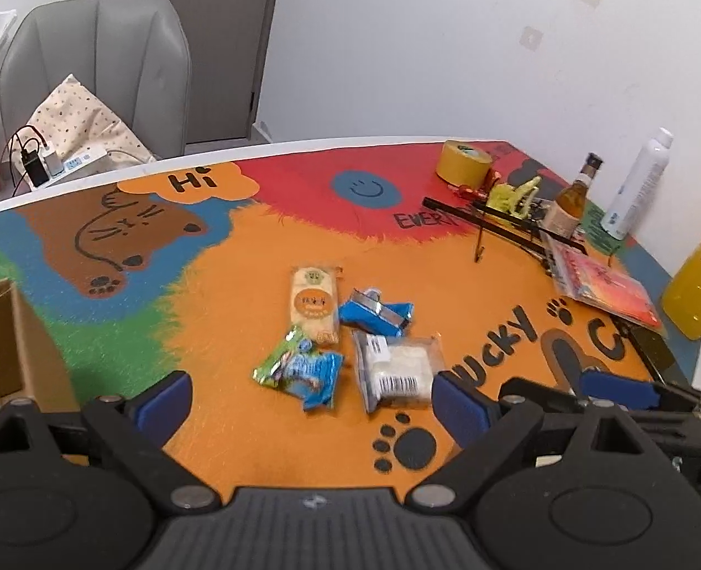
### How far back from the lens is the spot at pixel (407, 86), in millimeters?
The depth is 1184 mm.

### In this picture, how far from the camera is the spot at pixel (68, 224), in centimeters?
35.7 cm.

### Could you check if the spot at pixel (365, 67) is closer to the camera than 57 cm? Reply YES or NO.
NO

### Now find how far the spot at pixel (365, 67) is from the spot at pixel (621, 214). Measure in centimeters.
Roughly 101.0 cm.

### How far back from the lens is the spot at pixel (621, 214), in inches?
The camera is 26.1 in from the spot at pixel (621, 214).

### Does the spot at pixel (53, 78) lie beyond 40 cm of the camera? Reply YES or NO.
YES

